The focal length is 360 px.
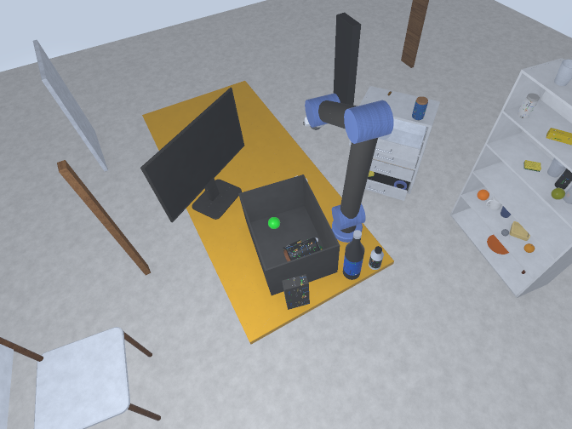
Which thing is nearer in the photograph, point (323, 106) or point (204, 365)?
point (323, 106)

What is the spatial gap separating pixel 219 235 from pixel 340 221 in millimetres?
577

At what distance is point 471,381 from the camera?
2.091m

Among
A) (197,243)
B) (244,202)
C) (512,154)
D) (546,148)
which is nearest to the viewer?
(244,202)

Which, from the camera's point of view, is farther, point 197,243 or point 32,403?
point 197,243

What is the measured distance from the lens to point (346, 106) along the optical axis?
1182mm

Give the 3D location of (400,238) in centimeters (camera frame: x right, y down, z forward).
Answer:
(88.0, 18.6, 272.0)

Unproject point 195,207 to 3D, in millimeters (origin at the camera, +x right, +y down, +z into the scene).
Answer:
(-446, -36, 1807)

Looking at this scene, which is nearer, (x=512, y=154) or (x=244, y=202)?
(x=244, y=202)

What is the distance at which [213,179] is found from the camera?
1736 millimetres

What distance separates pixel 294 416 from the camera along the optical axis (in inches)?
81.46

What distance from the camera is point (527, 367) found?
6.921 ft

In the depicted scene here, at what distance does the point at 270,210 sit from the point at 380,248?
556 mm

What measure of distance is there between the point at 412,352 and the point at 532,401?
70.5 cm

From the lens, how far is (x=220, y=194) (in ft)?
6.054

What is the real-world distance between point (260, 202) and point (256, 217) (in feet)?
0.351

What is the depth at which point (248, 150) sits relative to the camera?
6.697 ft

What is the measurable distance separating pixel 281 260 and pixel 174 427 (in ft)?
4.202

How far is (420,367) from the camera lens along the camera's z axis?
216.4 centimetres

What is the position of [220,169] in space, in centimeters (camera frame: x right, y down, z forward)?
(-31.7, -21.5, 175.4)

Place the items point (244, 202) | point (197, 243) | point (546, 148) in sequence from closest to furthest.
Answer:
point (244, 202) → point (546, 148) → point (197, 243)

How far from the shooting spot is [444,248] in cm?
263.8

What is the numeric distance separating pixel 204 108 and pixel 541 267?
2373 mm
